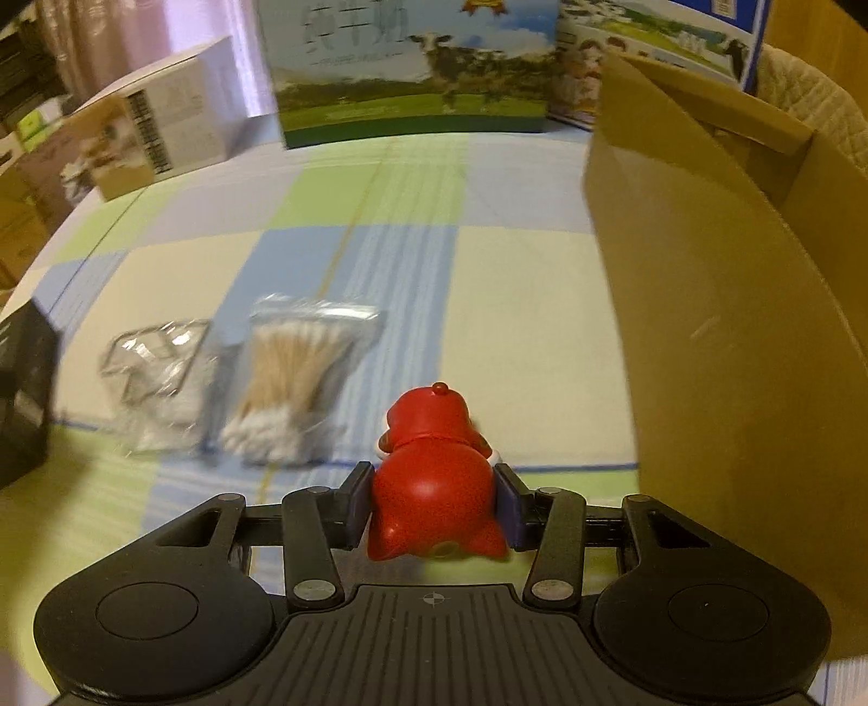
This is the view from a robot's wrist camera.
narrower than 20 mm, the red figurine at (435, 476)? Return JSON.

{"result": false}

